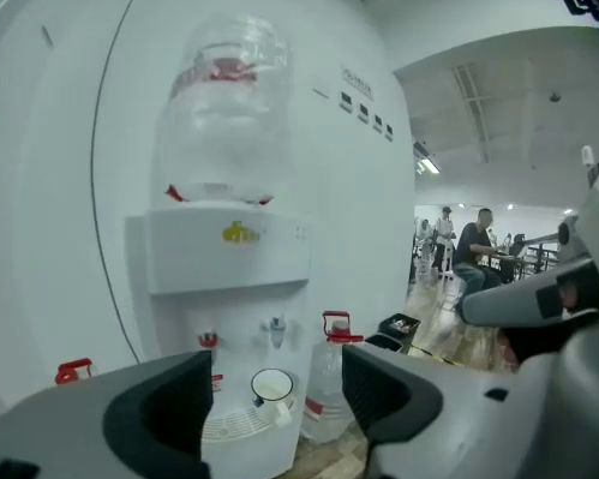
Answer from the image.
Depth to pixel (346, 294), please. Answer in cm.
=> 78.9
Depth to pixel (155, 108), please. Answer in cm.
=> 32.4
What depth would a depth sensor at the camera report for pixel (385, 286), in cm?
=> 103.9
Depth of pixel (406, 151) from the viewer, in cm?
=> 116.3
What distance separates pixel (406, 151) from pixel (155, 108), in cm?
=> 141.6
What distance separates pixel (273, 161) from the camera, in cm?
=> 31.0
